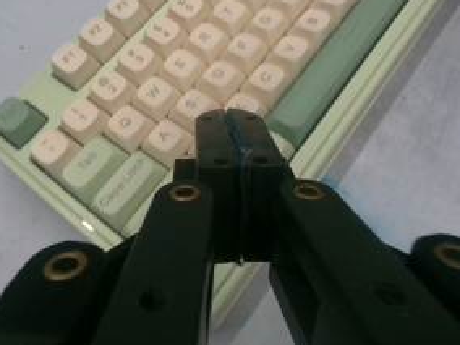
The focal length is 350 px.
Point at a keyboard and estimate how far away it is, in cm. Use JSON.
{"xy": [279, 42], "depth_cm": 16.0}
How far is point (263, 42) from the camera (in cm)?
16.3
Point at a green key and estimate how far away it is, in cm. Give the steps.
Pixel: (20, 120)
Endpoints: (2, 134), (30, 105)
Size in the image = √((30 − 2)² + (134 − 105)²) = 40 px
Actual size ≈ 1.8 cm
Distance from the camera = focal length × actual size ÷ size in the image = 350 × 1.8 ÷ 40 = 15.8 cm
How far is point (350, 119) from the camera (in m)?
0.149
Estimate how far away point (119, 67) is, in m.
0.166
